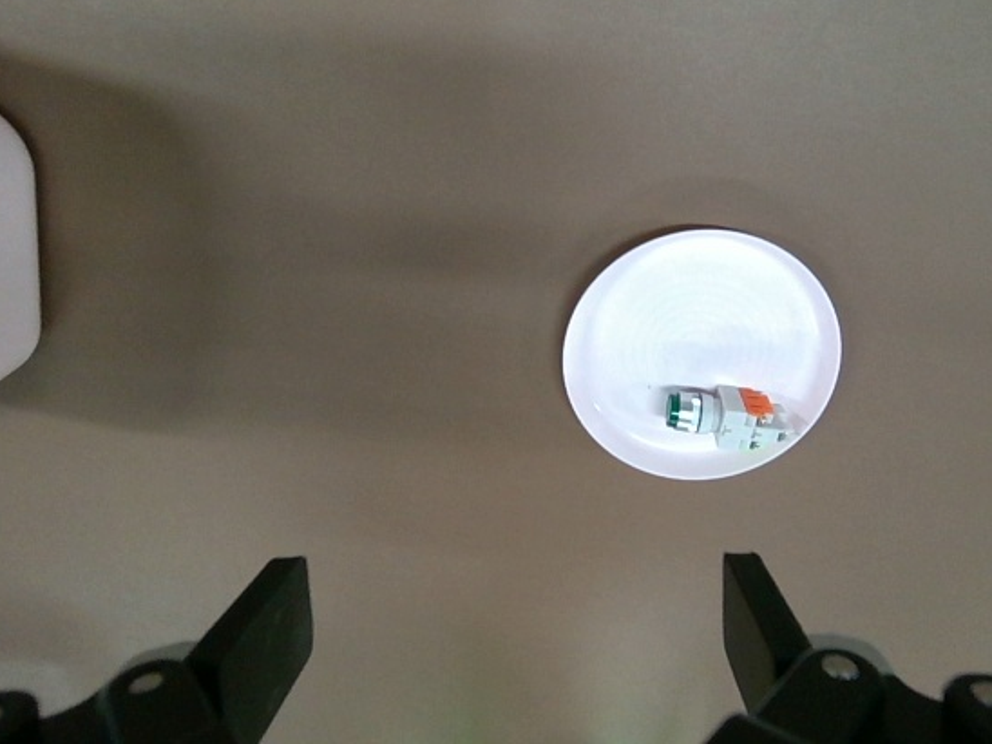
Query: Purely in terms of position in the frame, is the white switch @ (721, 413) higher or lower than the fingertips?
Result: The white switch @ (721, 413) is higher in the frame.
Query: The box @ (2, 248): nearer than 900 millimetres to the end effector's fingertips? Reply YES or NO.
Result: YES
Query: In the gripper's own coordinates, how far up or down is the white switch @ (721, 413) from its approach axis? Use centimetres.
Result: You'd move 4.3 centimetres down.
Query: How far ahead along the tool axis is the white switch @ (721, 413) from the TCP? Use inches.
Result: About 11.8 inches.
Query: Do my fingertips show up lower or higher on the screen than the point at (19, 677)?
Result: The fingertips are higher in the photo.
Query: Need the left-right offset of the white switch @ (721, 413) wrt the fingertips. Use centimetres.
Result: I'd say 11.9 centimetres to the right.
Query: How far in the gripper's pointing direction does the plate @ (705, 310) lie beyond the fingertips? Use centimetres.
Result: 31.3 centimetres from the fingertips.
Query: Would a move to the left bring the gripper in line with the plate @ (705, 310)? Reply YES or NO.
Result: NO
